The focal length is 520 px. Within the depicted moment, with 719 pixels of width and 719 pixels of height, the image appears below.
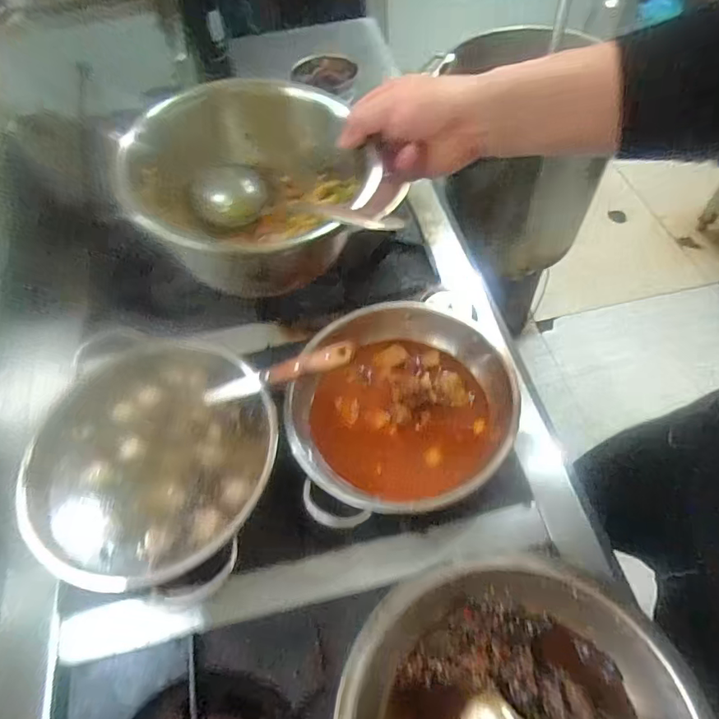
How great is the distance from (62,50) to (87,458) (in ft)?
1.787

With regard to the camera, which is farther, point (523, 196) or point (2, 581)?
point (523, 196)

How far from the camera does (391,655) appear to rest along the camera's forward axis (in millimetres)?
488

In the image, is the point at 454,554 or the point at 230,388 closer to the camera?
the point at 454,554

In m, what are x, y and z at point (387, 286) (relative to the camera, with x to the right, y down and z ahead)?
(0.044, -0.113, 0.802)

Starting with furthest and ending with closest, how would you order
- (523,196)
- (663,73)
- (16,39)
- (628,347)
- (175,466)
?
(628,347) → (523,196) → (16,39) → (175,466) → (663,73)

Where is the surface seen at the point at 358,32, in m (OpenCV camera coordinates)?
(-0.003, -0.772, 1.223)

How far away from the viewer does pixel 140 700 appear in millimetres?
522

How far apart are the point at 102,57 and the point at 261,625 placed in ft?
2.518

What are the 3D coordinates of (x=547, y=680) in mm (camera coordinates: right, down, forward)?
(174, 298, 481)

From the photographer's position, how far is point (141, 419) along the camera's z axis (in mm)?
640

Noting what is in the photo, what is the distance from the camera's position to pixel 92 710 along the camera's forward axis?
0.524m

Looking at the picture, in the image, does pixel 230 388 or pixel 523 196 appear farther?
pixel 523 196

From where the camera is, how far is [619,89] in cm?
39.3

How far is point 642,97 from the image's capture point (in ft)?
1.290

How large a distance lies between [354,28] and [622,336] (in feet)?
3.810

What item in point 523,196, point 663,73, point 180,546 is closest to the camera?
point 663,73

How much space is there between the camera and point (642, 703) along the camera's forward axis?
0.451 m

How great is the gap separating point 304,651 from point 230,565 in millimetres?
126

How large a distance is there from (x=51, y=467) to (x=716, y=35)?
74.2 centimetres

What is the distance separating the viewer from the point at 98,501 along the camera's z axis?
0.582m

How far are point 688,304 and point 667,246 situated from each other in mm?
298

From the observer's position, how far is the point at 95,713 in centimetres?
52.2
